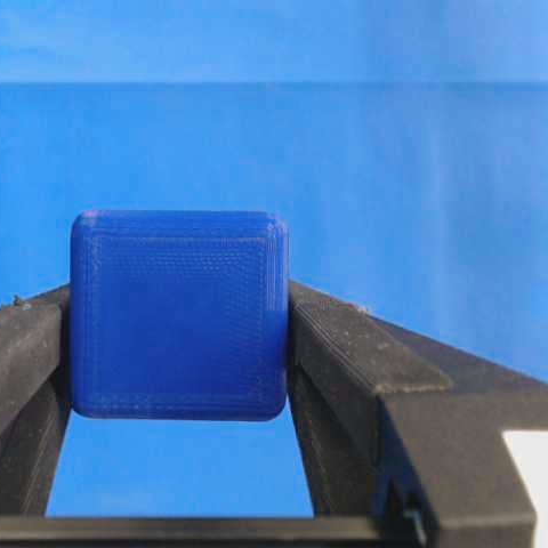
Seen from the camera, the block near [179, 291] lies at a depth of 13.5 centimeters.
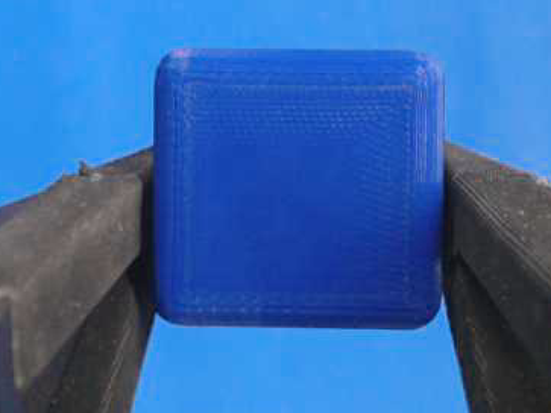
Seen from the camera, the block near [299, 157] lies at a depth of 13.6 centimeters.
